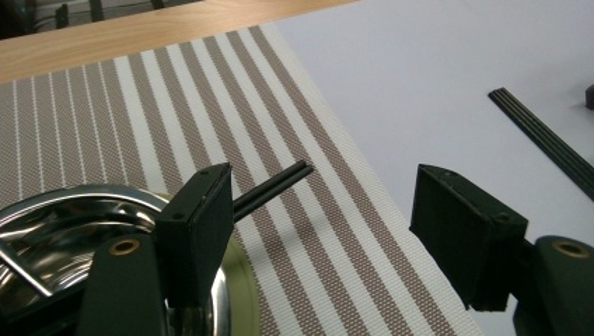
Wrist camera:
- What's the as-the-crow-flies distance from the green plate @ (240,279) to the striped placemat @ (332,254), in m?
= 0.059
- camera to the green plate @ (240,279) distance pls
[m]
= 0.176
